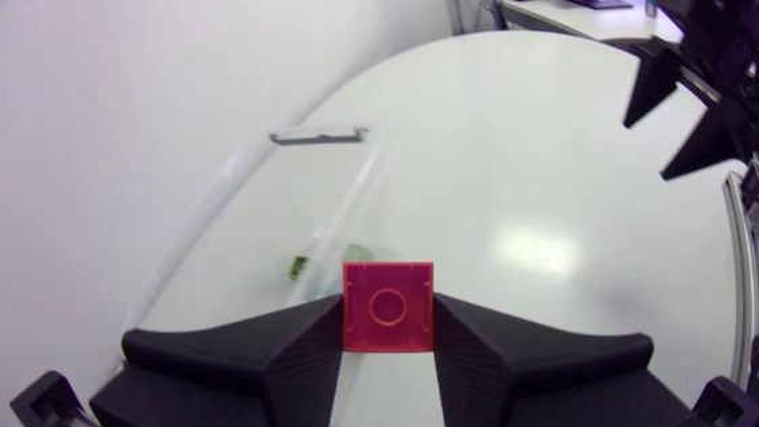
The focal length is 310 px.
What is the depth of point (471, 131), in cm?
48.7
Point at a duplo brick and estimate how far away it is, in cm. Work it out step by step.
Location: (388, 309)
Endpoints: (387, 263), (387, 352)
Span in pixels = 352 − 263 = 89 px
Real span ≈ 3.1 cm
Depth = focal length × real span / span in pixels = 310 × 3.1 / 89 = 10.8 cm
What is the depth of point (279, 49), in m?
0.578
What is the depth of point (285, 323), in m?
0.065
